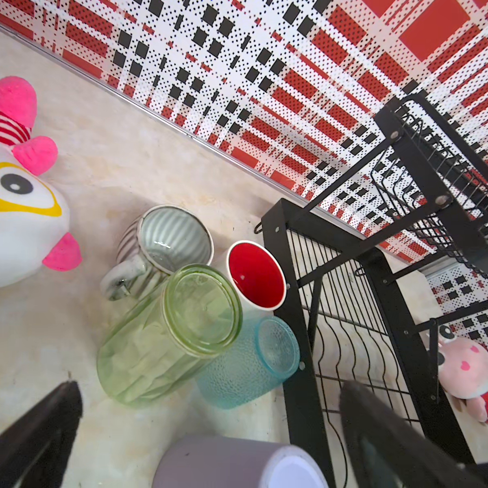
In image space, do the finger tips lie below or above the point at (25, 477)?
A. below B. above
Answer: B.
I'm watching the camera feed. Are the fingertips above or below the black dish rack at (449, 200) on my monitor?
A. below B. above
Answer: A.
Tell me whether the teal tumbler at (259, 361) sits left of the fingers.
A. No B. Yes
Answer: A.
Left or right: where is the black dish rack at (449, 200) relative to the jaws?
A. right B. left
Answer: A.
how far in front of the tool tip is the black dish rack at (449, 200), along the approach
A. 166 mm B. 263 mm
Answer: A.
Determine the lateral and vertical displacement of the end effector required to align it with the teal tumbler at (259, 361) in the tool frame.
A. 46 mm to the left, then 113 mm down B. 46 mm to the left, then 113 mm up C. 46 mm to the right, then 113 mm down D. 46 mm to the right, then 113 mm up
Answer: C.
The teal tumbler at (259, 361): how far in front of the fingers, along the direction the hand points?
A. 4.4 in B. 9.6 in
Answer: A.
